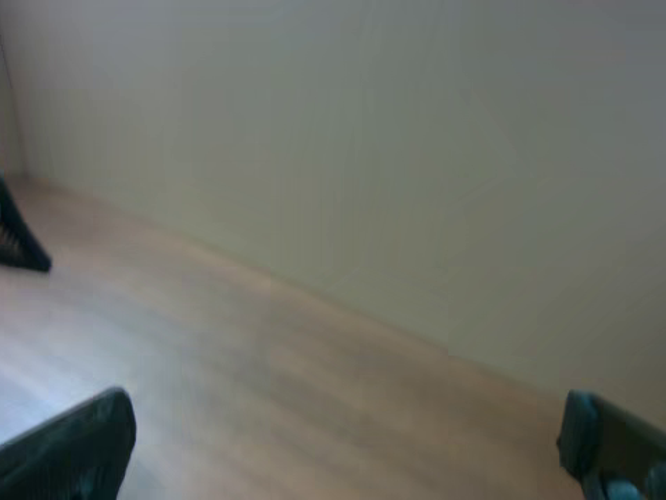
From the lens, the spot at pixel (x=515, y=328) is about 0.65 m away.
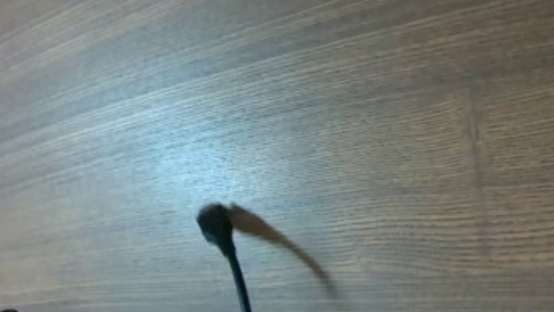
From the lens, the spot at pixel (x=319, y=182) is about 0.33 m away.
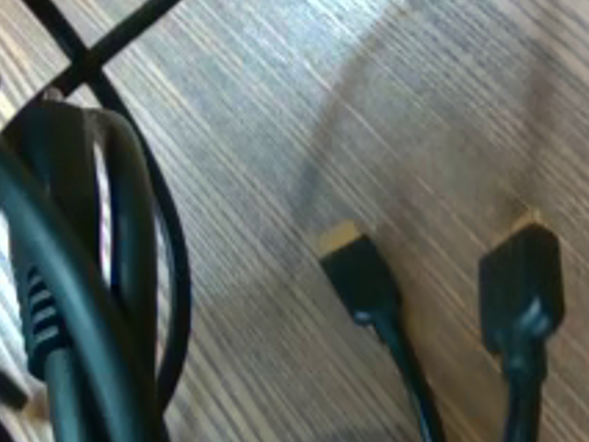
From the lens, the spot at pixel (x=355, y=9) is about 0.27 m away.
